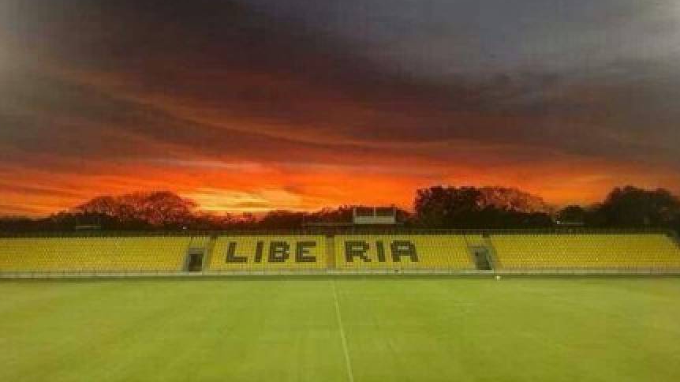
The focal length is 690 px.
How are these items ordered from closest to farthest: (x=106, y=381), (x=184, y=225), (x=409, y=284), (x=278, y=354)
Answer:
(x=106, y=381) < (x=278, y=354) < (x=409, y=284) < (x=184, y=225)

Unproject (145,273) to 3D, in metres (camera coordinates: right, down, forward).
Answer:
(-13.14, 5.57, 46.29)

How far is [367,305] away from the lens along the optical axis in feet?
83.7

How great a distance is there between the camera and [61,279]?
42362 mm

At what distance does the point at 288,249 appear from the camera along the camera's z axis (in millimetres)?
51211

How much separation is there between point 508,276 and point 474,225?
27959 millimetres

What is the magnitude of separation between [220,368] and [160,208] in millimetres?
60101

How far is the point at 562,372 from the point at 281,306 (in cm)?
1390

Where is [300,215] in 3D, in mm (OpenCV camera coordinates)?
(-4187, 2596, 72028)

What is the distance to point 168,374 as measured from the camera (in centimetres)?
1341

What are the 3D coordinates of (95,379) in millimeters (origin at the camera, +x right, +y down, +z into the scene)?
(-4636, 3557, 13022)

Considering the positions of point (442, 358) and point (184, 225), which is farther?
point (184, 225)

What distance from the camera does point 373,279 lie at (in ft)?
133

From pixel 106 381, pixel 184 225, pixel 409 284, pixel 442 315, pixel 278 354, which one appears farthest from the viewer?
pixel 184 225

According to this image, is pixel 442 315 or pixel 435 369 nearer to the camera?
pixel 435 369

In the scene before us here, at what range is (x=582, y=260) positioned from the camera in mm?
48273

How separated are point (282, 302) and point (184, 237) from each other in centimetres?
2739

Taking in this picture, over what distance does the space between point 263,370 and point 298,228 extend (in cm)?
4452

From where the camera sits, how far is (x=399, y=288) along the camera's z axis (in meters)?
33.6

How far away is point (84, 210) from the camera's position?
7140cm

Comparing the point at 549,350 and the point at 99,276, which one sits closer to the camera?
the point at 549,350

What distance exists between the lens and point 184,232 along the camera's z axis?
54.4m

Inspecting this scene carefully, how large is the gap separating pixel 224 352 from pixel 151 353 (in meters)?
1.66
